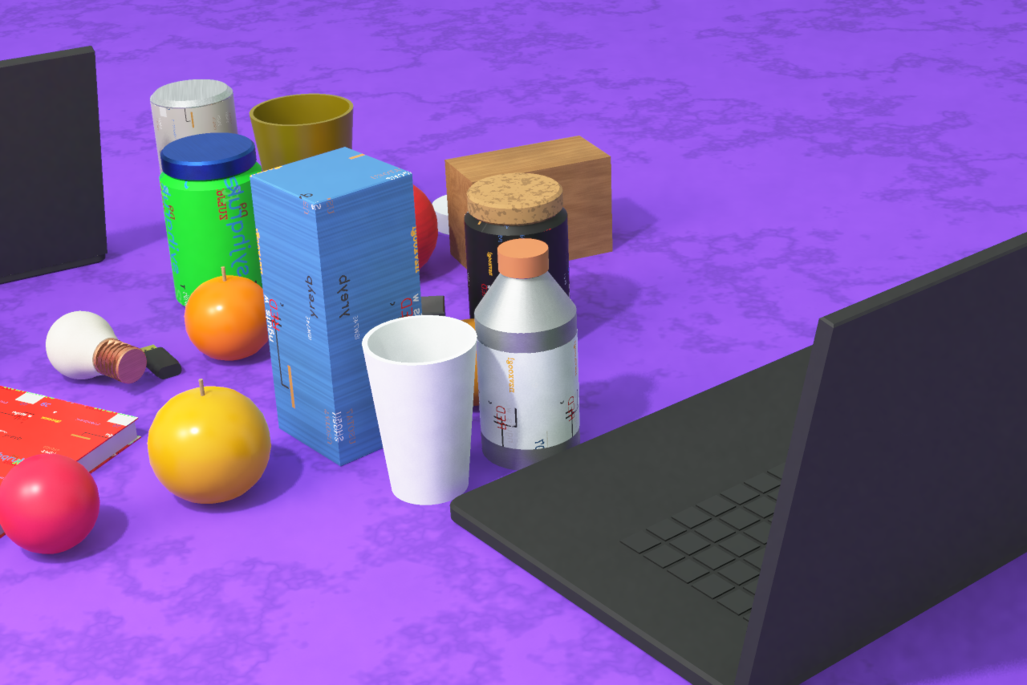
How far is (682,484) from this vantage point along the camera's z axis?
0.971 m

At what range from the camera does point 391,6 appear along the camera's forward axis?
2.043 m

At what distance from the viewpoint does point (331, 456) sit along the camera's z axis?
1.033 meters

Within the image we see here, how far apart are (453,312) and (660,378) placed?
0.185 metres

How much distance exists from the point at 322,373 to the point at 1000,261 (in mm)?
437

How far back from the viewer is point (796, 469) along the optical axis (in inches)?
27.90

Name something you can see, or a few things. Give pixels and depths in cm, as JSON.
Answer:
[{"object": "USB stick", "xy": [161, 362], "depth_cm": 115.0}, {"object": "ball", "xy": [48, 504], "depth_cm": 92.1}]

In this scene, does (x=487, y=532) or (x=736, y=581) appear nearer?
(x=736, y=581)

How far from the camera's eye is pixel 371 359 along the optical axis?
0.947 meters

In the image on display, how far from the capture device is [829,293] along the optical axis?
1230 mm

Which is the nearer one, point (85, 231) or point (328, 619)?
point (328, 619)

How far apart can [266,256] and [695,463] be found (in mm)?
287

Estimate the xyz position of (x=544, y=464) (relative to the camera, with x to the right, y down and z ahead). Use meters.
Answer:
(0.018, 0.073, 0.998)

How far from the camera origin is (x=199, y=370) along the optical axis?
1.159m

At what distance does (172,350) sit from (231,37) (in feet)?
2.753

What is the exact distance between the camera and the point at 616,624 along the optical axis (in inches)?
33.75

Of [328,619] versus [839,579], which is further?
[328,619]

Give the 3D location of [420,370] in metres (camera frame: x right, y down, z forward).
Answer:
(-0.052, 0.015, 0.935)
